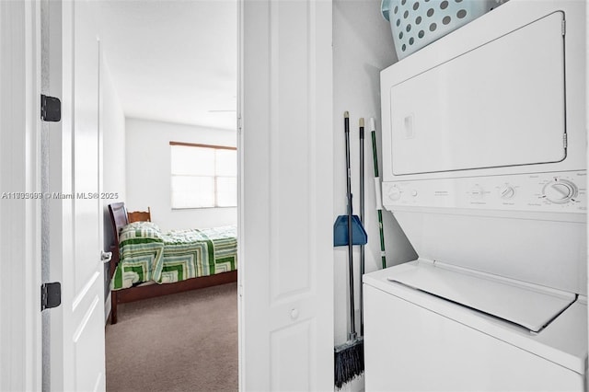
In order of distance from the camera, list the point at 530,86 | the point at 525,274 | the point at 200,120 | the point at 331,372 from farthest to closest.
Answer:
the point at 200,120
the point at 331,372
the point at 525,274
the point at 530,86

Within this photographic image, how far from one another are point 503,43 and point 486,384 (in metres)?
1.15

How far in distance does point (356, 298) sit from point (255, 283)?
68cm

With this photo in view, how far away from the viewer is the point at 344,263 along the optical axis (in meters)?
1.46

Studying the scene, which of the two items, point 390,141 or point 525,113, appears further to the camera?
point 390,141

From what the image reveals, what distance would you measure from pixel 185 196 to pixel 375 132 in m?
4.81

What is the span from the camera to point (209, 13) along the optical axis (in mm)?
1974

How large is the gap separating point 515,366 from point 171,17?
8.89ft

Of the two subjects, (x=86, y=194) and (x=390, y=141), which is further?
(x=390, y=141)

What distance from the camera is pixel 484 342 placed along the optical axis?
85 cm

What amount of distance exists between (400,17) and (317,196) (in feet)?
3.15

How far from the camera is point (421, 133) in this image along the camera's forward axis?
122cm

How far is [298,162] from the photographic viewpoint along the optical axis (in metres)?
1.20

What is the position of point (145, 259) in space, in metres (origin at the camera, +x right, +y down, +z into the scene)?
(-1.62, 0.69, 2.92)

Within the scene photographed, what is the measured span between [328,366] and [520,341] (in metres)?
0.80

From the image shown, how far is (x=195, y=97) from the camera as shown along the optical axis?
12.4ft

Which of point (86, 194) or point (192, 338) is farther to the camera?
point (192, 338)

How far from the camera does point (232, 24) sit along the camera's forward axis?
2121 millimetres

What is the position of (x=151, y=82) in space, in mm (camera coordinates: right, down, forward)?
(-1722, -1368, 3227)

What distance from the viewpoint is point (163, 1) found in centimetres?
184

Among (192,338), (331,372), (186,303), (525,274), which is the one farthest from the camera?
(186,303)

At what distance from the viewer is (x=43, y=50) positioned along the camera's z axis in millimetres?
886

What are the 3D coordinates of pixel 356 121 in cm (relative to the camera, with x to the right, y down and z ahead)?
(35, -42, 150)
